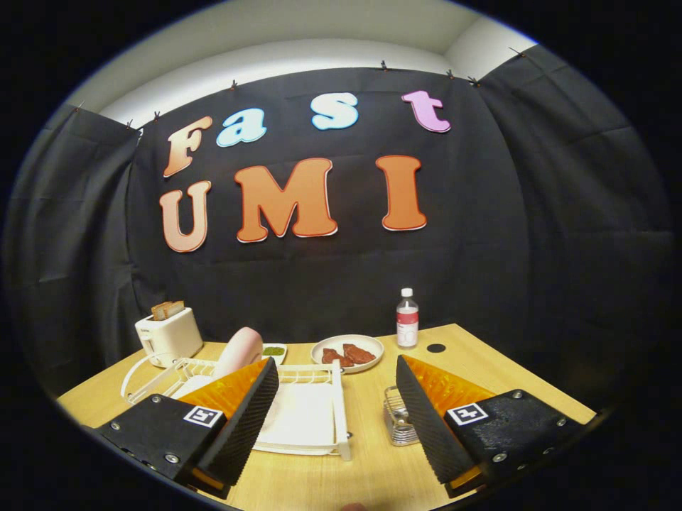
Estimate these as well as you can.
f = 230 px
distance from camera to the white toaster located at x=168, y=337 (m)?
0.45
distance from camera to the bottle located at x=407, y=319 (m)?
0.55
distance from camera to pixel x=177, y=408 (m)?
0.06
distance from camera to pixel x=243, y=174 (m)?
0.73
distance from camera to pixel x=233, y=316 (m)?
0.75
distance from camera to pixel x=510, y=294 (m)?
0.71
